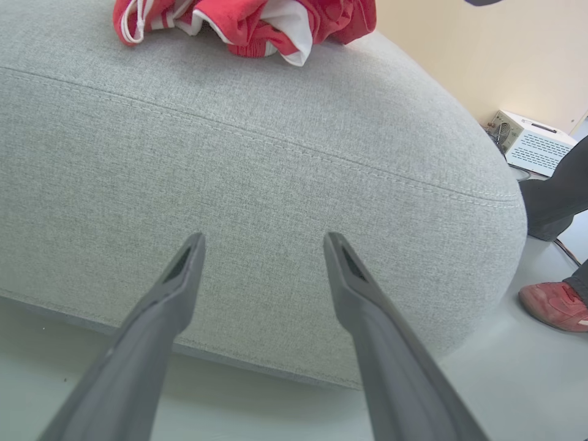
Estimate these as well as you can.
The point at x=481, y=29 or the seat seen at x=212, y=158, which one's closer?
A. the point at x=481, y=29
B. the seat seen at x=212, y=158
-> B.
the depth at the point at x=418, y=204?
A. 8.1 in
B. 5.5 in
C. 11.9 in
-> A.
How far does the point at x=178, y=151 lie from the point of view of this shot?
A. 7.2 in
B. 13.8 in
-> A.
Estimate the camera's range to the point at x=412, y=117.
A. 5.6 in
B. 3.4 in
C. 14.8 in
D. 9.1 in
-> D.
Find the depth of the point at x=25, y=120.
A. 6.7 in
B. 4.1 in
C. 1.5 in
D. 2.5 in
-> A.
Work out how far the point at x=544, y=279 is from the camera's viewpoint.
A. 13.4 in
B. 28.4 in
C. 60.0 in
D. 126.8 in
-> B.
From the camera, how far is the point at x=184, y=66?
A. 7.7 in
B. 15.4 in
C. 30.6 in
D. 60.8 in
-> A.
